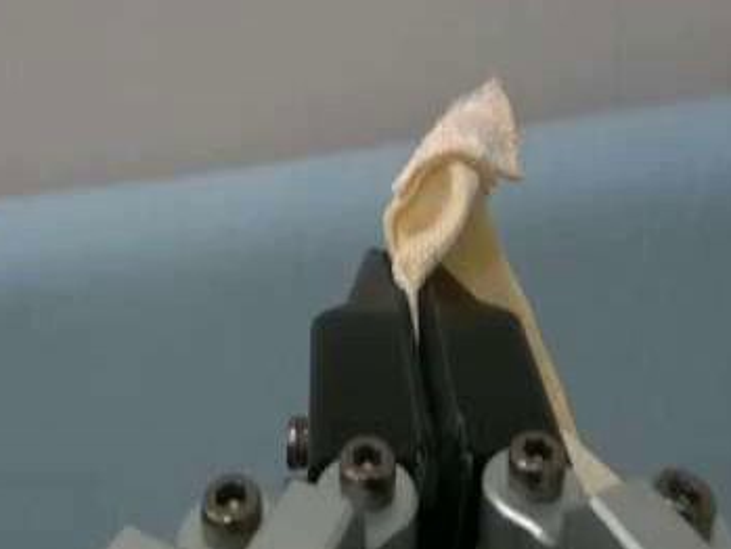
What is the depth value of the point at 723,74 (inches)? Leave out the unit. 24.7
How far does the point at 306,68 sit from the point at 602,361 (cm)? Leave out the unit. 32.2
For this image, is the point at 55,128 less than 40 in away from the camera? yes
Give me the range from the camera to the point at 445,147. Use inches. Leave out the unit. 4.6
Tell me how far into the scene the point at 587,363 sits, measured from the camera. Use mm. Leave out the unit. 538
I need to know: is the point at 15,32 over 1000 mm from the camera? no
